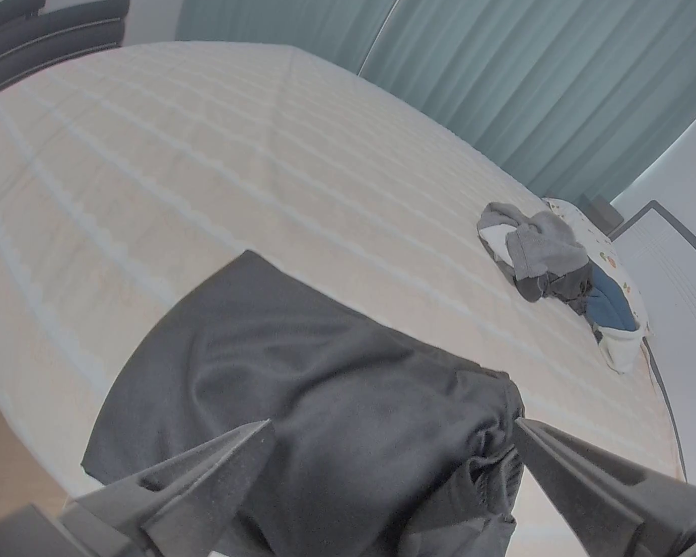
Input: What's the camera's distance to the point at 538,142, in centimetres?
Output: 113.6 cm.
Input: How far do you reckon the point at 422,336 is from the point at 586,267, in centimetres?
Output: 42.5 cm.
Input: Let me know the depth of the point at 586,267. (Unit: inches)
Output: 15.2 in.
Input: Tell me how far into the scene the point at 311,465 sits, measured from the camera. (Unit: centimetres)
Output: 13.3 cm.
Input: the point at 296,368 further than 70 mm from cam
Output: Yes.
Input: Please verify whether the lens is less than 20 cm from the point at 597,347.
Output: No.
